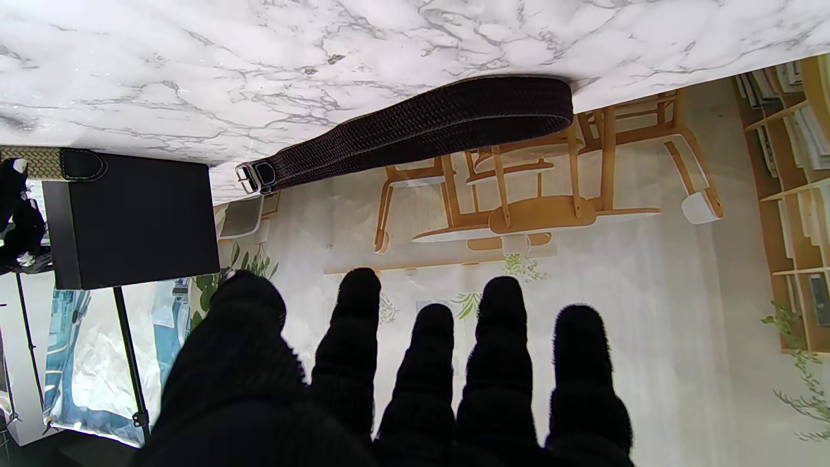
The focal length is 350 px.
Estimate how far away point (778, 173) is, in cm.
52.3
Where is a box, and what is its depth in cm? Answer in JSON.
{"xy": [130, 221], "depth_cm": 40.2}
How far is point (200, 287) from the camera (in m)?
1.094
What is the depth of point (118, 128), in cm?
32.2
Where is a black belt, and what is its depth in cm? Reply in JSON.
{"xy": [421, 123], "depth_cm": 31.8}
